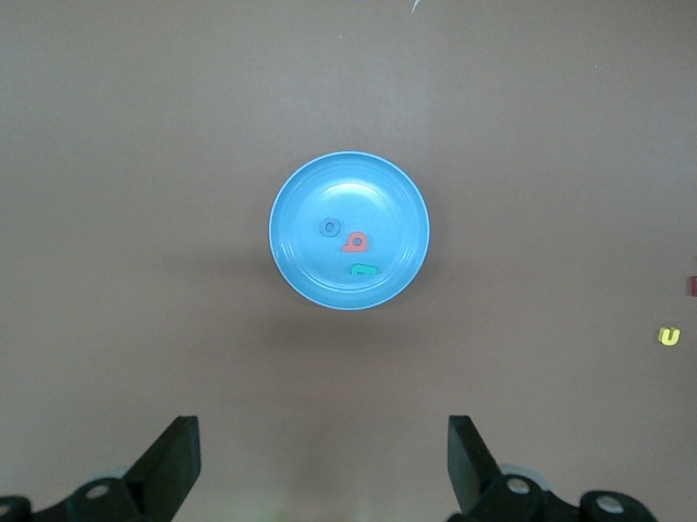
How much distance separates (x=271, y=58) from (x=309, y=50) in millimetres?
46

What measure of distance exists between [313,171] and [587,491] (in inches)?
24.73

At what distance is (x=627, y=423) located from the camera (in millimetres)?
617

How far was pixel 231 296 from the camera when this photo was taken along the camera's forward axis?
55.9 centimetres

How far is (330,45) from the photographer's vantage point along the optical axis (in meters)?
0.496

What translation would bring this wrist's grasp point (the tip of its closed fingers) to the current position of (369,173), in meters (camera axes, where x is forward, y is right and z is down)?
(0.356, 0.032, -0.176)

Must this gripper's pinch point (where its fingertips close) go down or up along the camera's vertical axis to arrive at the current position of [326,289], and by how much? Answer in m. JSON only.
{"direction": "up", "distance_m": 0.031}

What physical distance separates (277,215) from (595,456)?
58.4cm

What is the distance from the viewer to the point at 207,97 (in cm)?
50.5

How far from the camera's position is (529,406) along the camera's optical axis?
1.987ft

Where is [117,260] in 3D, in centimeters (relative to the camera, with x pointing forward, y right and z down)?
(54.5, -30.5, -0.7)

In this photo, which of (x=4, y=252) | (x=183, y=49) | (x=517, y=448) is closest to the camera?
(x=183, y=49)

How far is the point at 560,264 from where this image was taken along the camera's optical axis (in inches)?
22.09

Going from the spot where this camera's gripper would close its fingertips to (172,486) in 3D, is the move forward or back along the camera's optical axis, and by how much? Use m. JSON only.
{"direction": "back", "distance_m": 0.036}

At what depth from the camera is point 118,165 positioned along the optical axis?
0.520m

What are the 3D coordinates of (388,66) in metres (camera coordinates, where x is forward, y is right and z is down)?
(0.503, 0.044, -0.238)

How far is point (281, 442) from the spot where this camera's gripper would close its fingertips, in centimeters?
49.4

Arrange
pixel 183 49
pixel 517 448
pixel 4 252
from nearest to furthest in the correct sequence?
pixel 183 49
pixel 4 252
pixel 517 448

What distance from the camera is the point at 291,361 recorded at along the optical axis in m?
0.581

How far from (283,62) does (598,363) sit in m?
0.583

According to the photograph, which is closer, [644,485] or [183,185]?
[183,185]

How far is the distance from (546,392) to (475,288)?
19.2cm

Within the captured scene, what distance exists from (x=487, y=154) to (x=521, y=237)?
0.117 metres

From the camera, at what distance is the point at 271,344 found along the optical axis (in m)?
0.575

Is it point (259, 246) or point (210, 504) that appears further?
point (210, 504)

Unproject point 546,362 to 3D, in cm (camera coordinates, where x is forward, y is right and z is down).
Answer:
(59.2, 27.4, 13.7)

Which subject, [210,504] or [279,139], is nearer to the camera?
[279,139]
